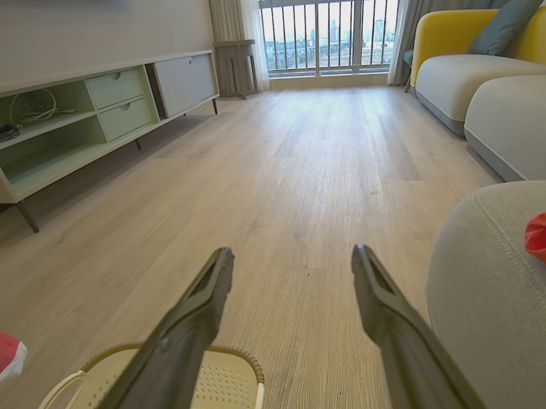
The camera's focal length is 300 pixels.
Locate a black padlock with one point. not in frame
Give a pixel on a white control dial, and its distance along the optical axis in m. white control dial not found
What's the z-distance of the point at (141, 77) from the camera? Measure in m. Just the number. 1.75
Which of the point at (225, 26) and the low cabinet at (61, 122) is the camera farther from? point at (225, 26)
